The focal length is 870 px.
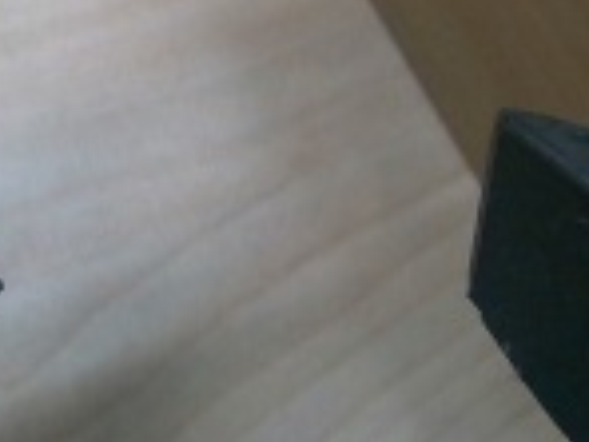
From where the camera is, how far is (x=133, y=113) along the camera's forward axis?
0.16 m

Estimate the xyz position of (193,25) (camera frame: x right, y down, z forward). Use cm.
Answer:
(-2.0, -3.8, 16.6)

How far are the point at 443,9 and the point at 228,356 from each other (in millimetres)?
71

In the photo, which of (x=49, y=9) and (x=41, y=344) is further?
(x=49, y=9)

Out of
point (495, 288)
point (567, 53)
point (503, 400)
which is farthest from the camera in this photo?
point (503, 400)

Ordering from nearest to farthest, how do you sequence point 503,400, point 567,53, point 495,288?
point 495,288, point 567,53, point 503,400

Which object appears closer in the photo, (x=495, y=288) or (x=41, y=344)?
(x=495, y=288)

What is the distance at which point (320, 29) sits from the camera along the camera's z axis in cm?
17.1

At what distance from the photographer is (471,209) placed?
0.16 metres

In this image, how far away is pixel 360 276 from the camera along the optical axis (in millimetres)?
156

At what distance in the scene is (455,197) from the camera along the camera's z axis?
16.4 centimetres

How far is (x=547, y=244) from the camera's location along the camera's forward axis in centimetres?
9.4

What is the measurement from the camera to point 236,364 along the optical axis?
0.479 ft

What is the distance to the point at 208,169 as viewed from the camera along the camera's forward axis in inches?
6.16

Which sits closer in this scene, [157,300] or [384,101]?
[157,300]

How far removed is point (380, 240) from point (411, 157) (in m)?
0.02

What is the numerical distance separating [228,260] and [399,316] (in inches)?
1.20

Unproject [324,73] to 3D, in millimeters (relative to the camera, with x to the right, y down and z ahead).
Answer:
(5, -28, 168)

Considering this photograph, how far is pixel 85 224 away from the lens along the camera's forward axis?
5.85 inches

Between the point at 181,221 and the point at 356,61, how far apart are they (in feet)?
0.16

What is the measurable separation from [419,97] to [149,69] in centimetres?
5.2

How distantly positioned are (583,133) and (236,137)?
0.243 feet

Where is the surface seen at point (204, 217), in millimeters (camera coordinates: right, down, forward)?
(-16, -1, 153)
